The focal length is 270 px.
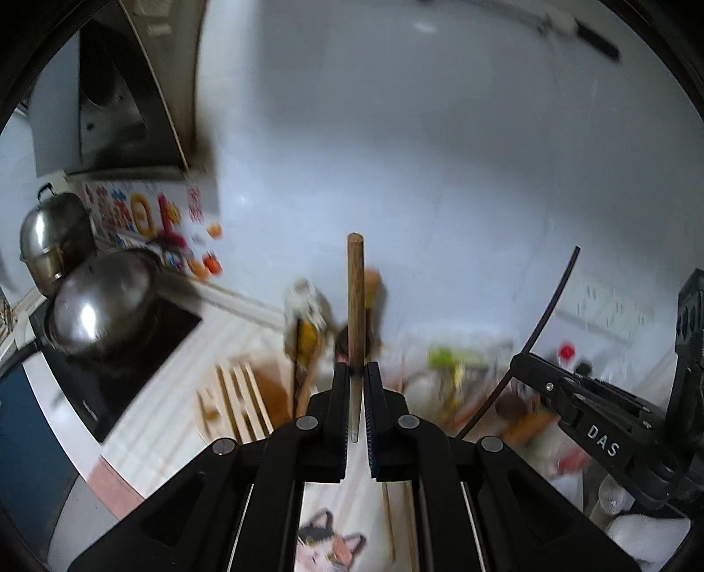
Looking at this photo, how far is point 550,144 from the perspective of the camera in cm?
24.0

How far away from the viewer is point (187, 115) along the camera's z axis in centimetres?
33.0

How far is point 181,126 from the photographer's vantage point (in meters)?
0.33

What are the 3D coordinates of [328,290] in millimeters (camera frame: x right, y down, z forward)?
(-49, -17, 509)

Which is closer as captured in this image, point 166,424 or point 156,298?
point 166,424

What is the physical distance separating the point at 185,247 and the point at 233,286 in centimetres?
16.6

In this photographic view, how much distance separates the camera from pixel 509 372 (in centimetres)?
16.6

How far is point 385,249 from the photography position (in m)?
0.42

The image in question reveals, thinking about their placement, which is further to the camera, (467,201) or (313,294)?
(313,294)

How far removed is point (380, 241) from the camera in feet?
1.36

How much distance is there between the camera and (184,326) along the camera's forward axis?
0.56 m

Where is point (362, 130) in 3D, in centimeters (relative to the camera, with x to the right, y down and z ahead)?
(1.2, -22.9, 31.6)

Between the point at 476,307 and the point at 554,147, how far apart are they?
292 mm

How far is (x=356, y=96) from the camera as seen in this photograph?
0.29 m

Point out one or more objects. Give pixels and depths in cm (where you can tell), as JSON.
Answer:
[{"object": "cat mat", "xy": [326, 546]}, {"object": "light wooden chopstick", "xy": [354, 304]}, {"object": "pot", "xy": [53, 242]}, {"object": "steel wok lid", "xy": [101, 304]}, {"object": "beige utensil holder", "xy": [233, 396], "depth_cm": 25.6}, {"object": "range hood", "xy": [119, 101]}]

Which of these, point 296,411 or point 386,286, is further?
point 386,286

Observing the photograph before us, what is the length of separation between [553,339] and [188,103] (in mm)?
807

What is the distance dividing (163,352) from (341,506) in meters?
0.48
